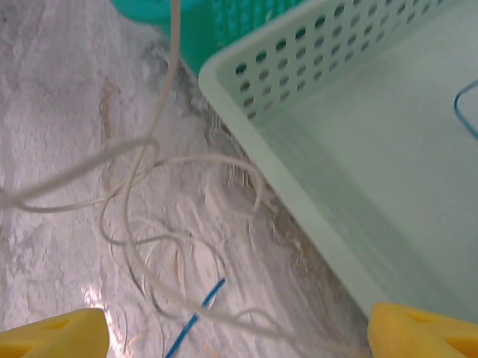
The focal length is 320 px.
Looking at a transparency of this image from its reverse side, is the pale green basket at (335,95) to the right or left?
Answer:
left
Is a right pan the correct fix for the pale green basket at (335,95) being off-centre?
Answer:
yes
